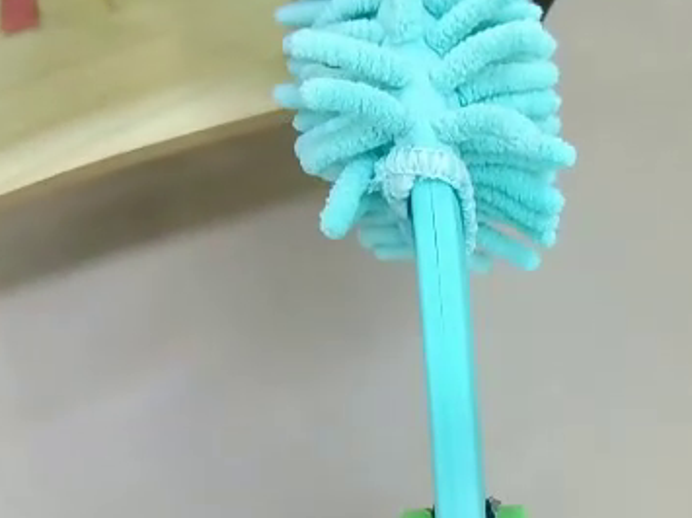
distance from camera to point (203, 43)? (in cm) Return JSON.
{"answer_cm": 31}
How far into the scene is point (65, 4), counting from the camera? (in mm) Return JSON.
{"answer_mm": 317}
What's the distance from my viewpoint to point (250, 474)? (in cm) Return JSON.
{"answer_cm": 42}
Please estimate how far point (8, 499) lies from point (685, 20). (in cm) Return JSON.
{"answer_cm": 65}
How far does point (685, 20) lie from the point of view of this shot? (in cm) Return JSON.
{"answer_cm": 55}
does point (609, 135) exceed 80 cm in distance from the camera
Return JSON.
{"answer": false}
